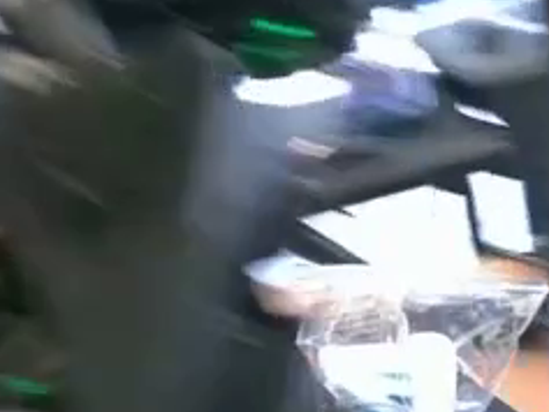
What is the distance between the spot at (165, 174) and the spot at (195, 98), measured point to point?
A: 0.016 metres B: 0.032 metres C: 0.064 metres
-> A
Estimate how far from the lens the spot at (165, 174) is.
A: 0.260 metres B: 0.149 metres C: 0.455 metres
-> B
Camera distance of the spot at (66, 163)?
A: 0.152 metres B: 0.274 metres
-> A
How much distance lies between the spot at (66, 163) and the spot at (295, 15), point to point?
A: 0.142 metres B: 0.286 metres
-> A
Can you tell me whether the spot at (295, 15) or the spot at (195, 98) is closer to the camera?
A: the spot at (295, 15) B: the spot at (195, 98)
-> B
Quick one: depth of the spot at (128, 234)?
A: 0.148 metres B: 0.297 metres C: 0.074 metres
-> A
